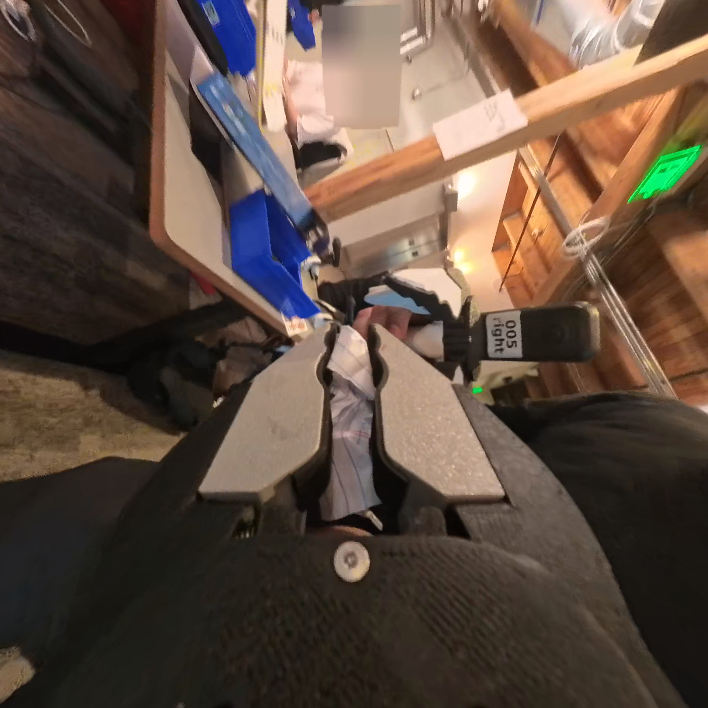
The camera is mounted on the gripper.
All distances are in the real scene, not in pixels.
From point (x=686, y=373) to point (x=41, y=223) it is 4.38 m.
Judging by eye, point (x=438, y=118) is 4.21 m from the camera.
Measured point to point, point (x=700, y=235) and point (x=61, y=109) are 4.02 m apart.
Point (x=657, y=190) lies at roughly 2.11 m from the camera.
